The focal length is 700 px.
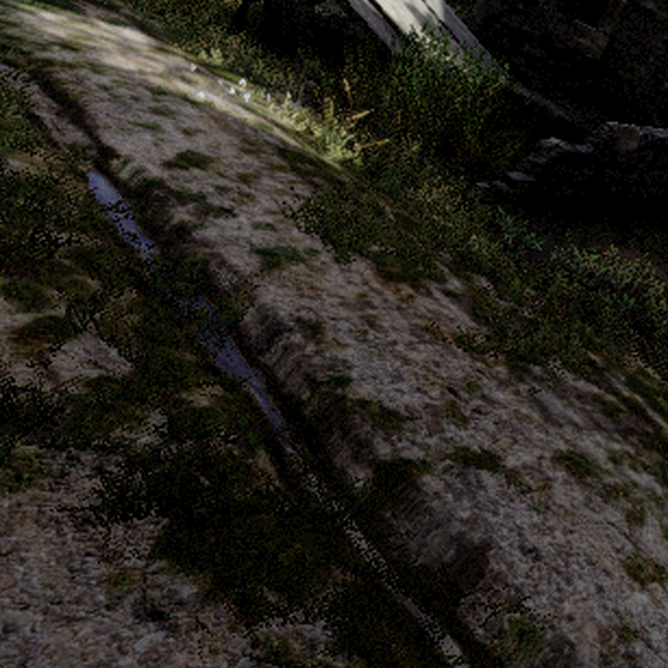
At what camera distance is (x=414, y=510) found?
2.28 m

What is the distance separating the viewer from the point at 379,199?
4082 millimetres

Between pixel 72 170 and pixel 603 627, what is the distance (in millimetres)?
3024

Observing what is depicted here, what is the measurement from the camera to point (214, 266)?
10.4 feet

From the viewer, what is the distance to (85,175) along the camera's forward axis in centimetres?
355

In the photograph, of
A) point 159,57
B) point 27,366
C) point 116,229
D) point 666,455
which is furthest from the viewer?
point 159,57

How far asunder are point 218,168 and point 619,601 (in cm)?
301

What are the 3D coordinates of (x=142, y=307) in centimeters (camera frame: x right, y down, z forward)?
(-69, -10, 280)

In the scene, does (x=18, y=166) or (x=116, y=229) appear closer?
(x=116, y=229)

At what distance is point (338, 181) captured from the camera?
4068mm

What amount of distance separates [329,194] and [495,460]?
1826 millimetres

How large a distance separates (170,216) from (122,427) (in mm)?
1435

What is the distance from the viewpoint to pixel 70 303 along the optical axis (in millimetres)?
2462

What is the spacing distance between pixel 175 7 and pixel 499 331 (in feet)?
15.6

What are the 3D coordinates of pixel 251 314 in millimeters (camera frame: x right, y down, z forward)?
(-312, -80, 2956)

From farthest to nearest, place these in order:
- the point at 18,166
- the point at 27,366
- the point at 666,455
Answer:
the point at 18,166 → the point at 666,455 → the point at 27,366

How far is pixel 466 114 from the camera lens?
6.03m

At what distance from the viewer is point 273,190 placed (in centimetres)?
397

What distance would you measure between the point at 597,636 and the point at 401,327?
5.11ft

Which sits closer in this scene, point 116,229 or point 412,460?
point 412,460

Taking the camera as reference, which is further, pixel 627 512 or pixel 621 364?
pixel 621 364

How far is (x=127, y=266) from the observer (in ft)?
9.85

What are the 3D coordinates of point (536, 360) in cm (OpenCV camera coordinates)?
(96, 12, 316)
